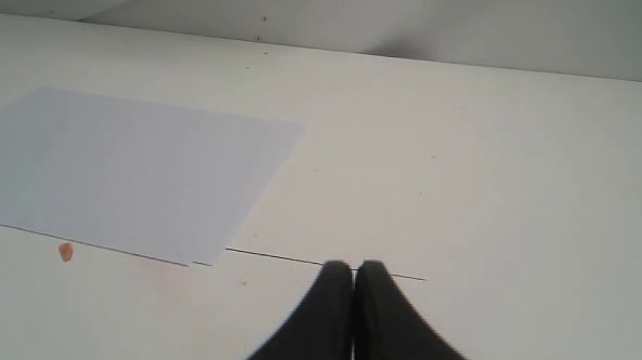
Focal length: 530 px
Approach-axis distance from fingertips to the paper at (128, 175), please. Reply in plain English.
33.4 centimetres ahead.

Need the left-right offset of the paper at (128, 175) wrt the fingertips. Reply in plain English.
My estimate is 18.4 centimetres left.

